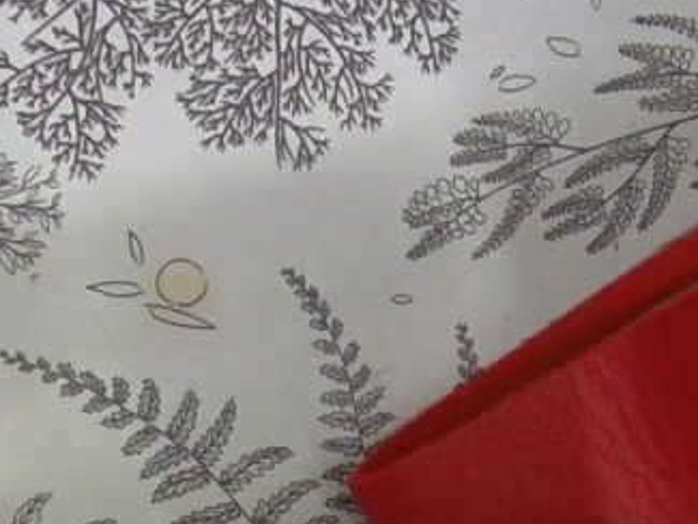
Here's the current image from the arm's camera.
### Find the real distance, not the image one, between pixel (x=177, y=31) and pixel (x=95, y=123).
As the crow flies, pixel (x=177, y=31) to pixel (x=95, y=123) is 1.9 centimetres.

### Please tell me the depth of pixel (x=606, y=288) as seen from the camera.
From the viewpoint of this photo, pixel (x=606, y=288) is 13.6 centimetres away.

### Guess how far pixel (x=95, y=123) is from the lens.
The distance from the camera to pixel (x=95, y=123) comes out to 12.4 centimetres.

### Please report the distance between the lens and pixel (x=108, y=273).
Pixel (x=108, y=273) is at a depth of 12.2 centimetres.

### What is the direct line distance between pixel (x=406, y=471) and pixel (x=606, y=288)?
The segment joining pixel (x=406, y=471) and pixel (x=606, y=288) has a length of 4.5 centimetres.

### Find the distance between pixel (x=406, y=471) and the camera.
In this image, the depth of pixel (x=406, y=471) is roughly 11.9 centimetres.

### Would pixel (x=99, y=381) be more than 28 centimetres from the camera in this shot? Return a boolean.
false

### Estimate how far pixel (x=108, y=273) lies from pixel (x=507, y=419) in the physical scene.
The Euclidean distance from pixel (x=507, y=419) to pixel (x=108, y=273) measures 6.2 centimetres.

